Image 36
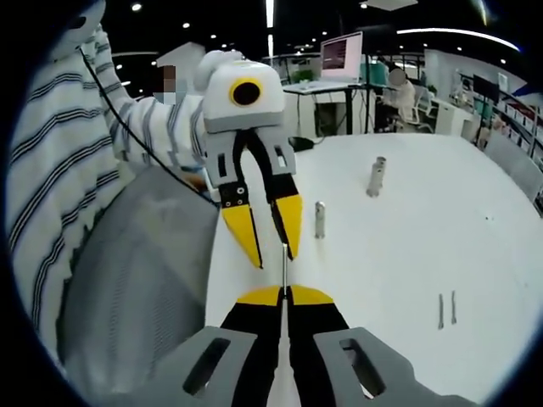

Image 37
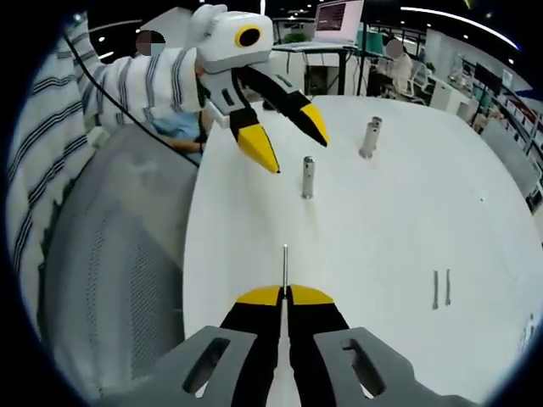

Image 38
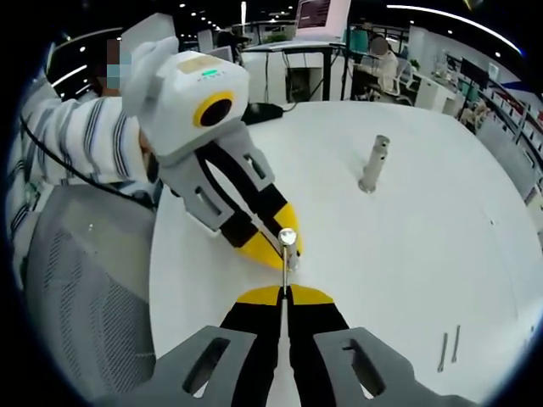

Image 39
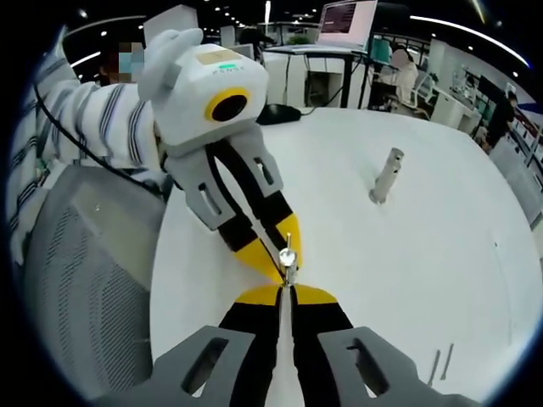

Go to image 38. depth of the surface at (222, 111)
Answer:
~9.3 centimetres
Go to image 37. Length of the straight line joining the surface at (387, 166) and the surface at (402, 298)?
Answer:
~22.1 centimetres
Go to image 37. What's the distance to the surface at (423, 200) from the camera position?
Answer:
~22.4 centimetres
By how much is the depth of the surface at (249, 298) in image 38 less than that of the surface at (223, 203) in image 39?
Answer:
3.3 centimetres
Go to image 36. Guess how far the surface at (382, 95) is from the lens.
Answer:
~175.1 centimetres
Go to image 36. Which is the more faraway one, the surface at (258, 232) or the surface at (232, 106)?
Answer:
the surface at (258, 232)
